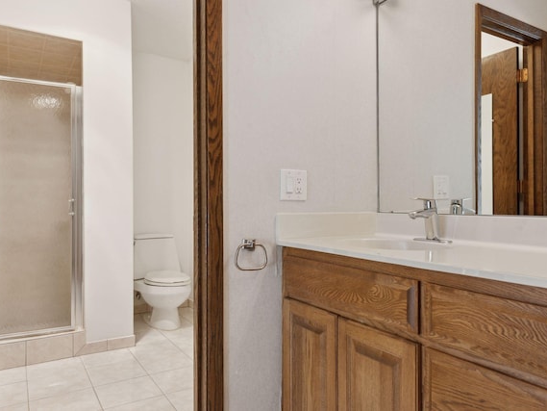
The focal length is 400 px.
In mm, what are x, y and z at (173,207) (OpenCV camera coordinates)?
(-935, 18, 3794)

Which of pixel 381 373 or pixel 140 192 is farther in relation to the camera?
pixel 140 192

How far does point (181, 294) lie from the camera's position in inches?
121

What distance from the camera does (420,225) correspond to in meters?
1.57

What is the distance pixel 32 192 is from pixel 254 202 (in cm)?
204

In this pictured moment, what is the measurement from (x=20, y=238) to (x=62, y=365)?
89 centimetres

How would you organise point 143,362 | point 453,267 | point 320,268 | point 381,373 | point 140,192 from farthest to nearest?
1. point 140,192
2. point 143,362
3. point 320,268
4. point 381,373
5. point 453,267

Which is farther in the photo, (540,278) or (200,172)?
(200,172)

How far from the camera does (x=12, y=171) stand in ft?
8.91

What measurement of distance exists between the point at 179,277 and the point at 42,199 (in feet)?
3.63

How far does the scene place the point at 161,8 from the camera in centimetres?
289

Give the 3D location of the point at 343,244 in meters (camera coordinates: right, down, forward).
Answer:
(0.25, 0.13, 1.41)

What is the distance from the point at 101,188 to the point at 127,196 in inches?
6.8

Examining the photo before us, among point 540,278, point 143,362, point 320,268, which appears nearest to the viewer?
point 540,278

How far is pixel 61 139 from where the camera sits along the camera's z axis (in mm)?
2805

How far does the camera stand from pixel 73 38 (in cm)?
263

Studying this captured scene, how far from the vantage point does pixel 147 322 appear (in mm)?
3359

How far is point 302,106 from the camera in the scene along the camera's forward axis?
61.2 inches

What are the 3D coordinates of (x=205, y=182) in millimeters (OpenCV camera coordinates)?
(-230, -78, 1367)

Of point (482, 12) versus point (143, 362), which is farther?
point (143, 362)

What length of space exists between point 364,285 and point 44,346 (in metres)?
2.31

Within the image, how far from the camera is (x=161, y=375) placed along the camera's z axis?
92.4 inches

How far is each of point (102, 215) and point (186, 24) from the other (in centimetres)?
159
